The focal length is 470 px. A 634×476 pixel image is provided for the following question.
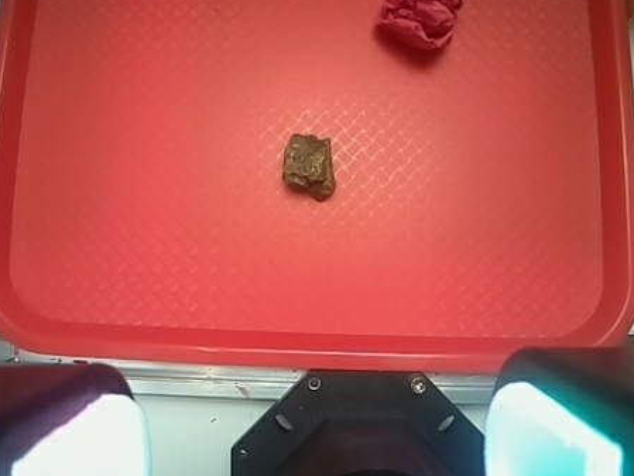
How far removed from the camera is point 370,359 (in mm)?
273

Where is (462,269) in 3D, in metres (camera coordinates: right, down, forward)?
(0.091, 0.019, 0.293)

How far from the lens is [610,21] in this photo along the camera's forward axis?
294 millimetres

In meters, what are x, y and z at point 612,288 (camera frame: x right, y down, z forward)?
(0.185, 0.032, 0.289)

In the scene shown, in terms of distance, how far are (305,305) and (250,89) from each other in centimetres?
14.4

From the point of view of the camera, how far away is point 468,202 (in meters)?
0.30

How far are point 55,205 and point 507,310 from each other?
11.68 inches

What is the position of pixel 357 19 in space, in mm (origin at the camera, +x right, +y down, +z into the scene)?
(28, -145, 304)

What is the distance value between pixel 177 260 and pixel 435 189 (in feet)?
0.56

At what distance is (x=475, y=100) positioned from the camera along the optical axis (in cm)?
30.1

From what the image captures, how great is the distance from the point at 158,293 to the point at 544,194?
0.25 metres

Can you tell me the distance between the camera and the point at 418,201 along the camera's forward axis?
296 millimetres

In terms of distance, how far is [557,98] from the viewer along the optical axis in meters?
0.30

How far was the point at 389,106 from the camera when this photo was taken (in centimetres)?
30.0

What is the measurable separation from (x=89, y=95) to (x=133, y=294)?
13.6cm

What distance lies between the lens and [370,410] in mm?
274

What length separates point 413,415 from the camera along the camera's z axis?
0.898 ft

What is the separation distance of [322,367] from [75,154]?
21.0 centimetres
